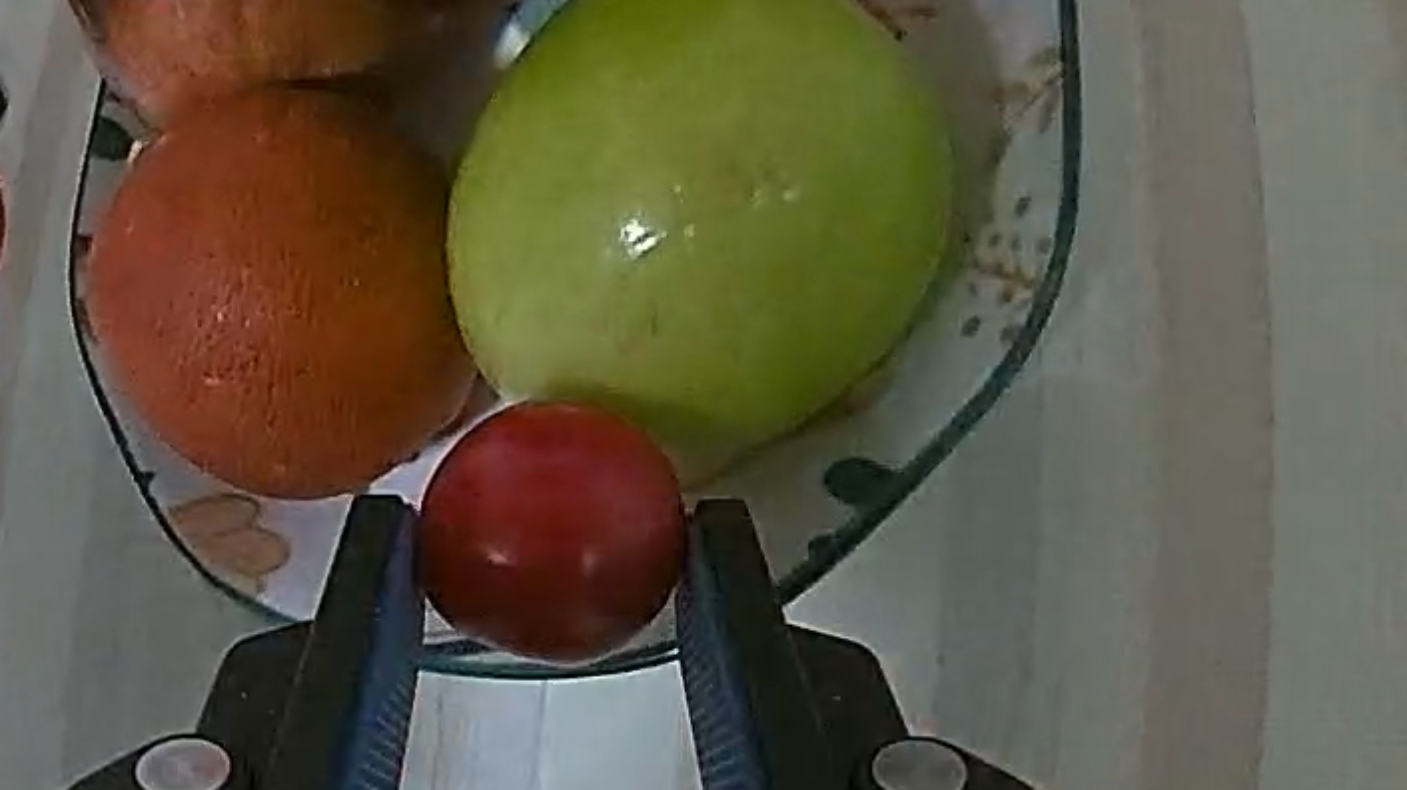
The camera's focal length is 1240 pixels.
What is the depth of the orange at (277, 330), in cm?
15.9
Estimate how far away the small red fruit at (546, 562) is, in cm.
12.1
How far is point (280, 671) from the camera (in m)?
0.093
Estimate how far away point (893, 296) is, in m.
0.127
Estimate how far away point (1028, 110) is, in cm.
13.9
